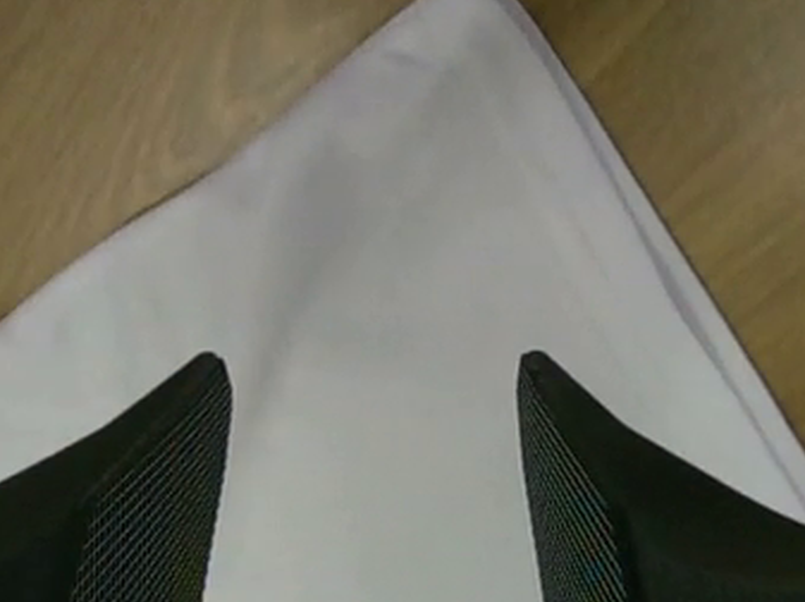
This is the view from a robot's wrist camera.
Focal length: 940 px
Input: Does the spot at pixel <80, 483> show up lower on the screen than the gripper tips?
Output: yes
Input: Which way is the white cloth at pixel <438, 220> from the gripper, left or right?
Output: right
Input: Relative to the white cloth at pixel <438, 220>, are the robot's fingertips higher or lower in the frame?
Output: lower
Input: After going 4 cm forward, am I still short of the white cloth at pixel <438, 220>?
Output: yes
